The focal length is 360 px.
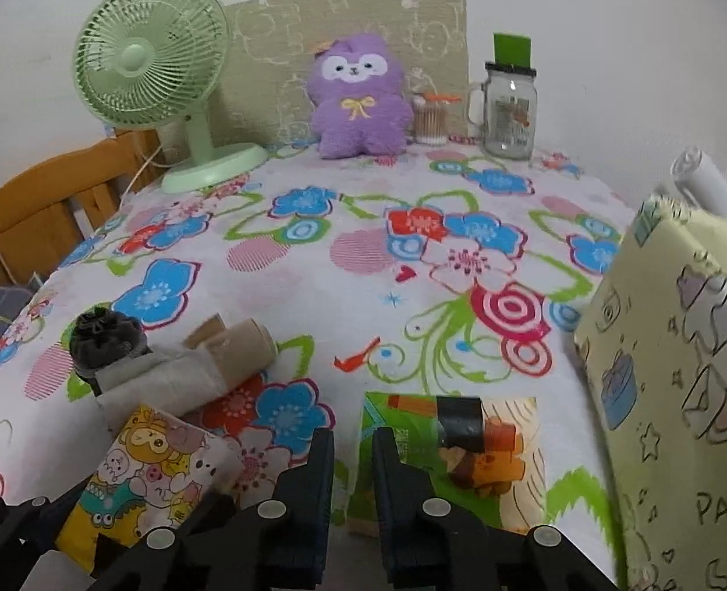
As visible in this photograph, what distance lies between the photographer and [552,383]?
0.160 m

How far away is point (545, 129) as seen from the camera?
0.545 m

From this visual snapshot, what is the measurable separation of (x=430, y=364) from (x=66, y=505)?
0.178 meters

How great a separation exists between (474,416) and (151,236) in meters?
0.364

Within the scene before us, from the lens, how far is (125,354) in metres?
0.138

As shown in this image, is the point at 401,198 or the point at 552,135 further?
the point at 552,135

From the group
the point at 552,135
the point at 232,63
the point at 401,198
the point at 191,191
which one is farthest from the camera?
the point at 552,135

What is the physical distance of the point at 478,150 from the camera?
48.6cm

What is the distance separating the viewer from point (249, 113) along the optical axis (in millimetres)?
551

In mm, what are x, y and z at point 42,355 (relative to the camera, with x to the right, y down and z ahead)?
(-264, 37, 205)

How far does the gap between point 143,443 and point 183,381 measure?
0.042 meters

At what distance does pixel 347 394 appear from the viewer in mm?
165

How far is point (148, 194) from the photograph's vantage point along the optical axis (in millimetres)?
477

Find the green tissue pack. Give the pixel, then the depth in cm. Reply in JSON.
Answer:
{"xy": [446, 457], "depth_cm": 11.0}

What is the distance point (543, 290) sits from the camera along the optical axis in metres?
0.219

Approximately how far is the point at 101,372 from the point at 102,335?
0.68 inches

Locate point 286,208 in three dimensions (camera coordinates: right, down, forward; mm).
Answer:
(-75, -88, 344)

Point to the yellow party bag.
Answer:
(715, 462)

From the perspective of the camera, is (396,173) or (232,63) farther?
(232,63)
